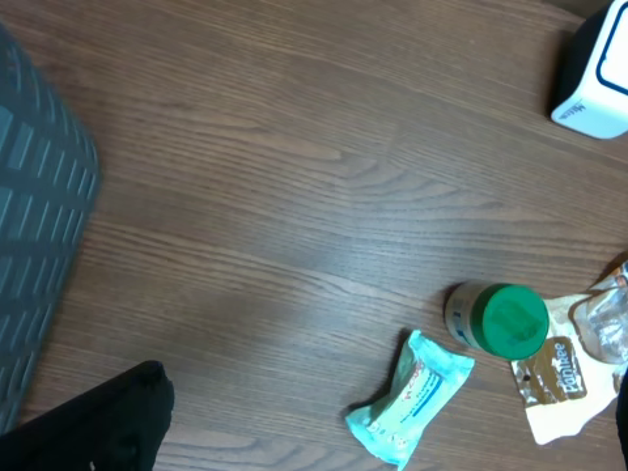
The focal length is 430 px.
From the end effector fingertips to the dark ribbed bin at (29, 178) it is 269 millimeters.
For a straight-on approach to the teal tissue pack, shift the end effector 7 millimeters right and 253 millimeters down.
The remaining forward travel before the fingers are even with the teal tissue pack is 202 millimeters.
